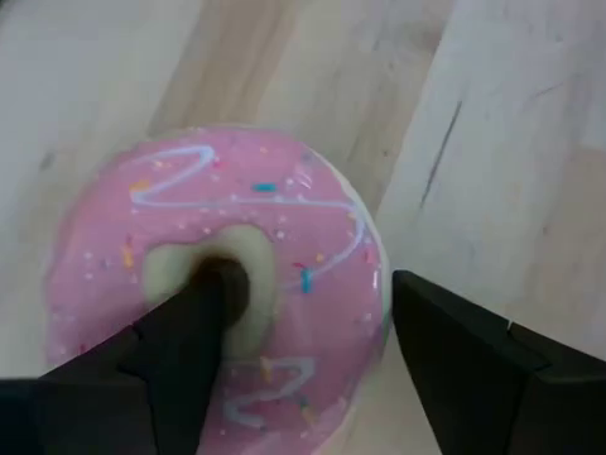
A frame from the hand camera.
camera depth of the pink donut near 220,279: 9.4 centimetres
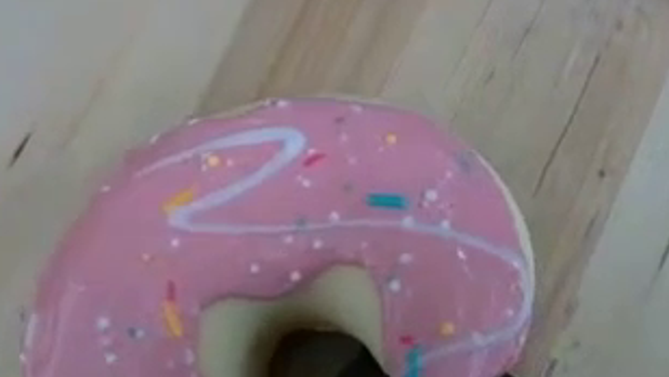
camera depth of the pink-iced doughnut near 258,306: 8.9 centimetres
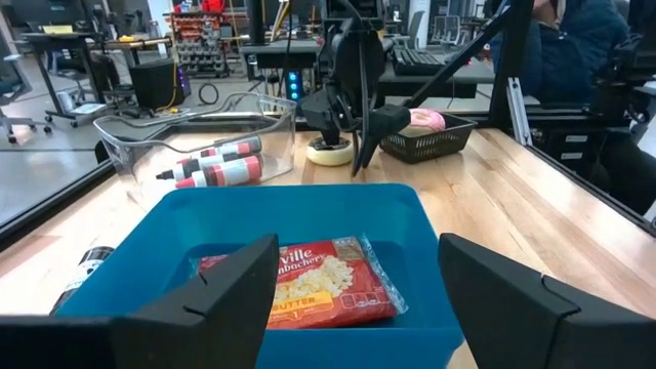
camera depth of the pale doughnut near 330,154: 54.7 centimetres
